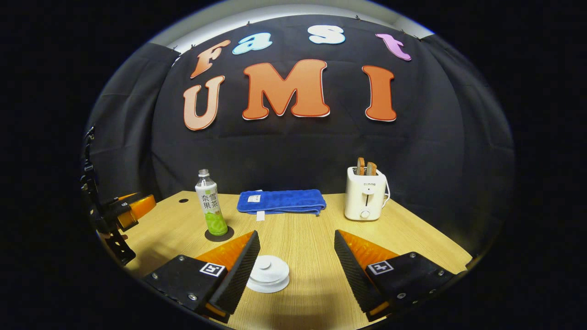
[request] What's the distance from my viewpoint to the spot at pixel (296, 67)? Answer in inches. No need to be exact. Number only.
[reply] 21
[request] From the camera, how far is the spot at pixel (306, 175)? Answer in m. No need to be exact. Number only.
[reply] 0.68
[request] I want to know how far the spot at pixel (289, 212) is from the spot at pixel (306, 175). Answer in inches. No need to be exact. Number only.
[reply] 9
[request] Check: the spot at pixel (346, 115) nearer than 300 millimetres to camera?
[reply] No.
